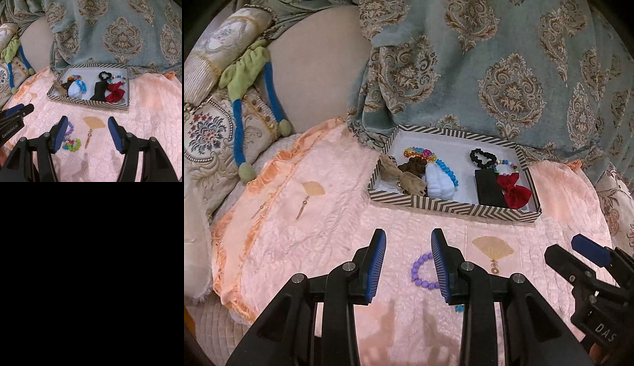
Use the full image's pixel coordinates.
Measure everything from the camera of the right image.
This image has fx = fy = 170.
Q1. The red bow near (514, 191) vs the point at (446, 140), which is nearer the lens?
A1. the red bow near (514, 191)

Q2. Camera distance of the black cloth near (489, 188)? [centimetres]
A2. ~29.9 cm

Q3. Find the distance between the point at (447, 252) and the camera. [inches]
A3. ~3.6 in

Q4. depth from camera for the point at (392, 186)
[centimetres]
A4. ~33.9 cm

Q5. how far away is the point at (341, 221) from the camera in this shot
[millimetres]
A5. ~268 mm

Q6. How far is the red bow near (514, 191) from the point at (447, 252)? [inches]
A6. ~11.1 in

